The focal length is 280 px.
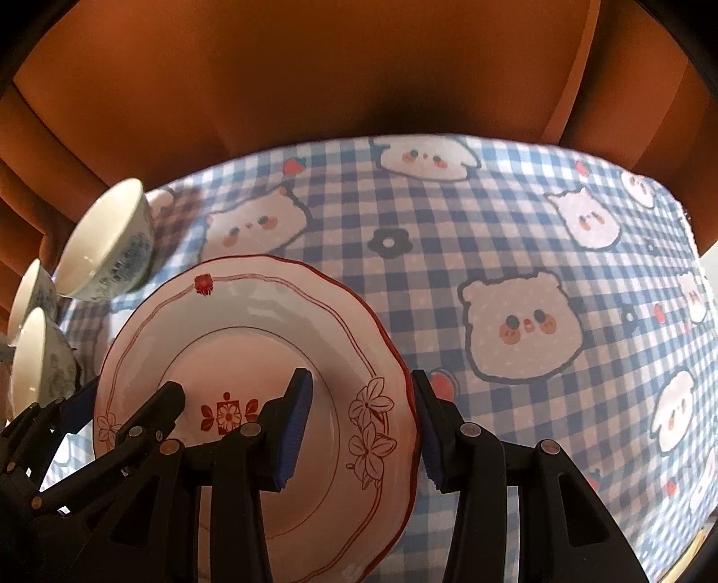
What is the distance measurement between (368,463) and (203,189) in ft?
0.991

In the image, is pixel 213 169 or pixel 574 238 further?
pixel 213 169

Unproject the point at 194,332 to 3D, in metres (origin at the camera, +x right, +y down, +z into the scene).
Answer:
(-0.091, 0.014, 0.136)

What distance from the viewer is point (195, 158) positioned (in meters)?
0.247

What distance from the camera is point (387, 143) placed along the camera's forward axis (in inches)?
9.35

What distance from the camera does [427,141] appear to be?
23.6cm

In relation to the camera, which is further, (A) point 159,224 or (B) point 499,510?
(A) point 159,224

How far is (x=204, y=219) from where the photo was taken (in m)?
0.228

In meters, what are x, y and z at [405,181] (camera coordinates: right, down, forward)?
(0.043, -0.111, 0.223)

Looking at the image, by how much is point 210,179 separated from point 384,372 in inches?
11.20

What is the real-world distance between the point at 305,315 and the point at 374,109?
22.8 cm

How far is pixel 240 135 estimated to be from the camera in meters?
0.234

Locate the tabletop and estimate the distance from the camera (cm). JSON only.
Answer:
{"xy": [516, 215], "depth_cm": 20.1}

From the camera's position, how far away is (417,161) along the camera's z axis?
0.234 m

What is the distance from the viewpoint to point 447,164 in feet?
0.758

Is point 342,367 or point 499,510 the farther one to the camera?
point 342,367

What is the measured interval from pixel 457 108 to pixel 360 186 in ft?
0.459

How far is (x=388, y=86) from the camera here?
199 millimetres
